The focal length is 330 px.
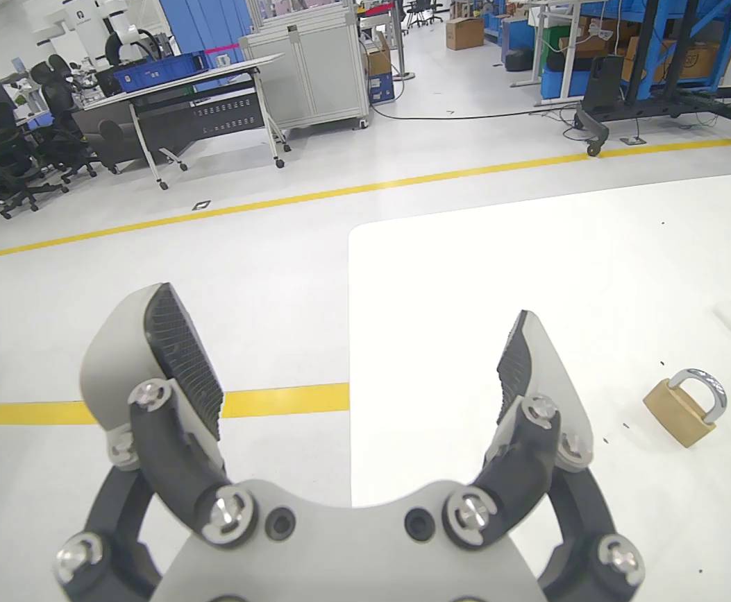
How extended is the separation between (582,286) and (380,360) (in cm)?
24.3

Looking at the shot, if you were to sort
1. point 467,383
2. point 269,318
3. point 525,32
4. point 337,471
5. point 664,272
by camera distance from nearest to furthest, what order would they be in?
point 467,383, point 664,272, point 337,471, point 269,318, point 525,32

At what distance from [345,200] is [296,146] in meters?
1.350

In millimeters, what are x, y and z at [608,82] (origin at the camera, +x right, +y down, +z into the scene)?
(1570, -1411, 2040)

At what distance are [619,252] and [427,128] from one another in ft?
9.342

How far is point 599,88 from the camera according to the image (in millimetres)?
2068

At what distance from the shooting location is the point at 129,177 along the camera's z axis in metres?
3.406

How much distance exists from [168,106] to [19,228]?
1.989 m

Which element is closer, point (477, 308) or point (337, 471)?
point (477, 308)

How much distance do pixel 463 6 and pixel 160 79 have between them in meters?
5.615

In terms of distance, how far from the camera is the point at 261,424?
44.33 inches

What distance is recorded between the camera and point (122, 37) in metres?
2.877

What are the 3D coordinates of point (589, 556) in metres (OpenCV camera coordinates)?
(0.045, 0.052, 0.065)

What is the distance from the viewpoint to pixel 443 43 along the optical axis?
5614 mm

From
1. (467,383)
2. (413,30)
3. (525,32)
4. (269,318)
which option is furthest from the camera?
(413,30)

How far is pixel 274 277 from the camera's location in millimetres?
1717

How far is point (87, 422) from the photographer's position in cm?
126.2

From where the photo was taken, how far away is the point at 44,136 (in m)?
3.290

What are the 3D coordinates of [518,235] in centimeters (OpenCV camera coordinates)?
(20.7, -8.9, 44.9)

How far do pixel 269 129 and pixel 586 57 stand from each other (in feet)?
9.036

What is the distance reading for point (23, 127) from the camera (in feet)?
10.502

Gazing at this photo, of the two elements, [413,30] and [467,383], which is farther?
[413,30]

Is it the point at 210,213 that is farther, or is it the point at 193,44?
the point at 193,44
